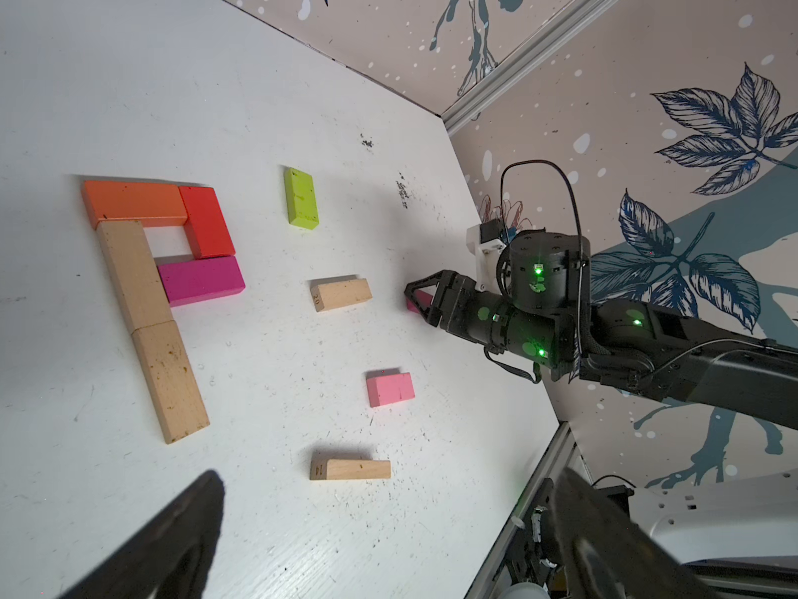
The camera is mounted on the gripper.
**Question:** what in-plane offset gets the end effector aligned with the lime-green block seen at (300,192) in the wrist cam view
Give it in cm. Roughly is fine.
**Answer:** left: 10 cm, up: 1 cm

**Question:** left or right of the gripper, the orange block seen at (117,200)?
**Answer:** left

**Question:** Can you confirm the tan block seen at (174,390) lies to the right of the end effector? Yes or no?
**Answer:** no

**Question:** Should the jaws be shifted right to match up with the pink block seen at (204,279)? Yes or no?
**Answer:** no

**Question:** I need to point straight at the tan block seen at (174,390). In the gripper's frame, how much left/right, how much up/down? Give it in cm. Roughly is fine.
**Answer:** left: 14 cm, down: 7 cm

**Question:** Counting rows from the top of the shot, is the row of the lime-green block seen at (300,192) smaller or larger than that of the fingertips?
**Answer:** smaller

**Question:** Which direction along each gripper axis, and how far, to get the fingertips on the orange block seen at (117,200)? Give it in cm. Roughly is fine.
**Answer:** left: 19 cm, up: 3 cm, forward: 18 cm

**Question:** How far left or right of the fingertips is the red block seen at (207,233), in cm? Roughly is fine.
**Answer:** left: 15 cm

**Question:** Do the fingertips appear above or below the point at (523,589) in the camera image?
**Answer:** above

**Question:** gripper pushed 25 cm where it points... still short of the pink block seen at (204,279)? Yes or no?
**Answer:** no

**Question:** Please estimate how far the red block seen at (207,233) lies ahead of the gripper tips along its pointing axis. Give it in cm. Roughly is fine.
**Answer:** 21 cm

